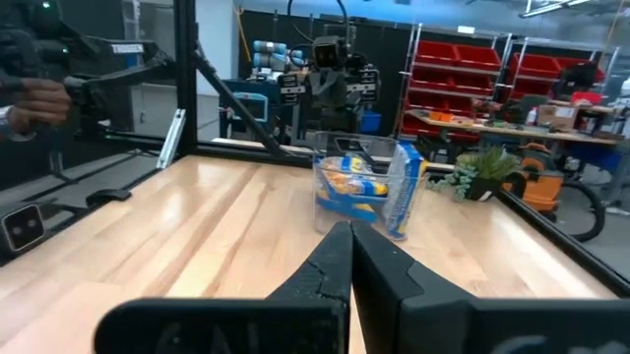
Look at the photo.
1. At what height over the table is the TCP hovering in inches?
7.4
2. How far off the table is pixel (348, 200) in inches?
2.3
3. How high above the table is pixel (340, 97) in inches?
7.2
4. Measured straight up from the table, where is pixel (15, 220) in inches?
1.7
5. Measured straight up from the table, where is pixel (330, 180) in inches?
3.4
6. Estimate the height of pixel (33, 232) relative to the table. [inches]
0.8
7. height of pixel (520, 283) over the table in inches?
0.0
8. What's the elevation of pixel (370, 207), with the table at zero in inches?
1.9
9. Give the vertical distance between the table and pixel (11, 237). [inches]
1.1
